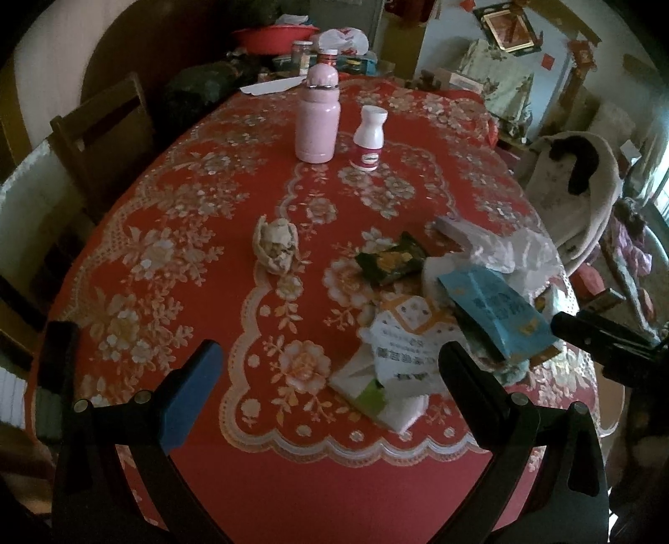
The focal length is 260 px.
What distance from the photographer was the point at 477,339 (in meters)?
0.193

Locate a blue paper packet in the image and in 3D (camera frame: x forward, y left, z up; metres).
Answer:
(497, 314), at (0.196, -0.151, -0.037)

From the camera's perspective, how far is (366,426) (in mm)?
192

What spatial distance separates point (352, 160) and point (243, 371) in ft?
1.179

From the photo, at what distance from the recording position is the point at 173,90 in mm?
564

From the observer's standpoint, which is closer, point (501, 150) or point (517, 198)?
point (517, 198)

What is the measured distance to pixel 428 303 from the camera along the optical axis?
23.2cm

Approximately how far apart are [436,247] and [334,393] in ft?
0.753

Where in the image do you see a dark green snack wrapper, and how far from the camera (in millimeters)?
(391, 260), 269 millimeters

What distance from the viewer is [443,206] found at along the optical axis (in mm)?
385

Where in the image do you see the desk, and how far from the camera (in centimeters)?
[293,481], 15.7 centimeters

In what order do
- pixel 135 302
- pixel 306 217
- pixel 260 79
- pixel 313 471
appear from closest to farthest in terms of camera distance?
pixel 313 471 → pixel 135 302 → pixel 306 217 → pixel 260 79

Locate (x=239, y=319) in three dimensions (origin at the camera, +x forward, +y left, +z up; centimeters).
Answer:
(23.6, 8.8, -4.4)

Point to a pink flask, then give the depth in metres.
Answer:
(316, 117), 0.336 metres

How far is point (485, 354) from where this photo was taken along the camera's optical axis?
18.4 cm

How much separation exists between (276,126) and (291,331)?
0.462 metres

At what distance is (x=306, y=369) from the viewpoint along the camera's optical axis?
0.217 metres

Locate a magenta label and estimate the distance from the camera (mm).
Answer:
(366, 157), 386 mm

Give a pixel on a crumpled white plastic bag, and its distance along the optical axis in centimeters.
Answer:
[501,247], 23.1 centimeters

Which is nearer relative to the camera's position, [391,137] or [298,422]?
[298,422]

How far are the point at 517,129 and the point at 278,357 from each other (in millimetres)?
3405

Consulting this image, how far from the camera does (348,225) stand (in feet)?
1.072

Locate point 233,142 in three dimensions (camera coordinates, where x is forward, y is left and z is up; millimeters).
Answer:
(433, 190, 256)
